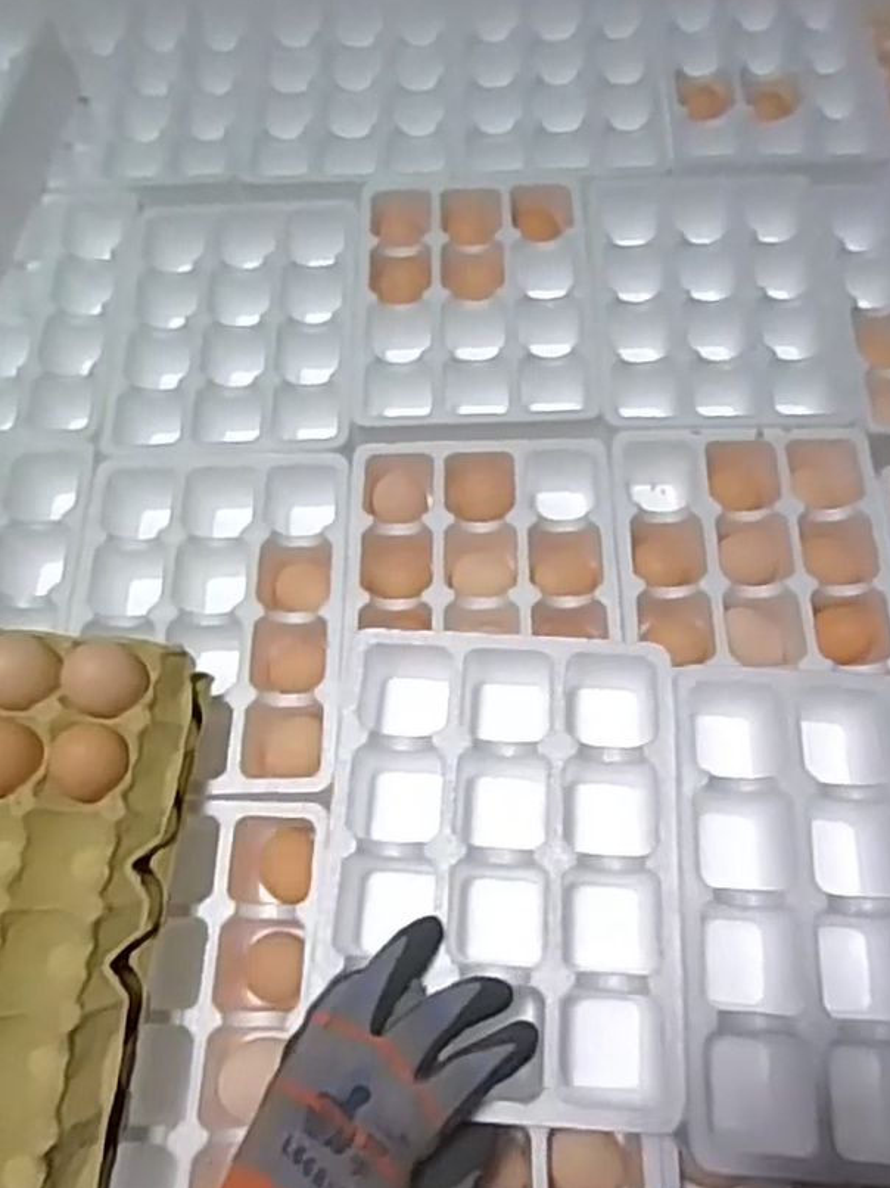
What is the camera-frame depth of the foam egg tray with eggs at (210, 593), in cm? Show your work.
Opposite edges: (219, 453), (219, 794)
Physical size parallel to the image plane: about 23.7 cm
Size in pixels = 794 - 453 = 341 px
Focal length: about 940 px
Distance from the camera = focal length * physical size / size in pixels = 940 * 23.7 / 341 = 65.3 cm
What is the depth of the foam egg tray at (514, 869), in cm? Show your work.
Opposite edges: (514, 639), (514, 1124)
Physical size parallel to the image plane: about 26.8 cm
Size in pixels = 1124 - 639 = 485 px
Distance from the camera = focal length * physical size / size in pixels = 940 * 26.8 / 485 = 51.9 cm
